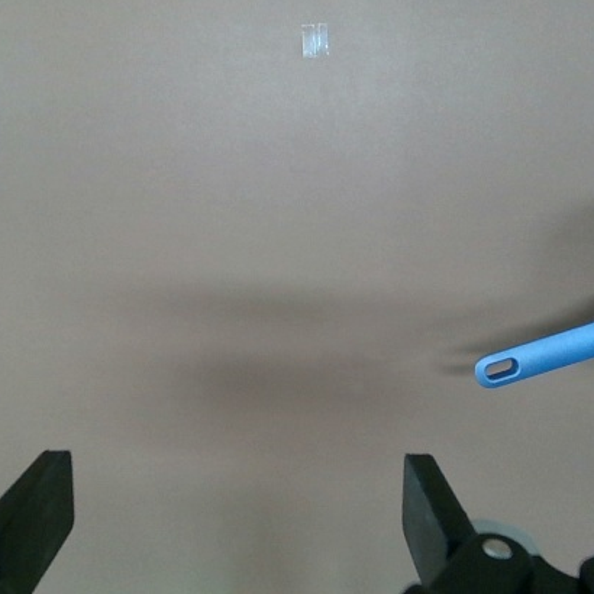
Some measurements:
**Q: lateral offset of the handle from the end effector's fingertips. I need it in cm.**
right 24.7cm

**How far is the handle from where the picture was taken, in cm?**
roughly 46.1cm

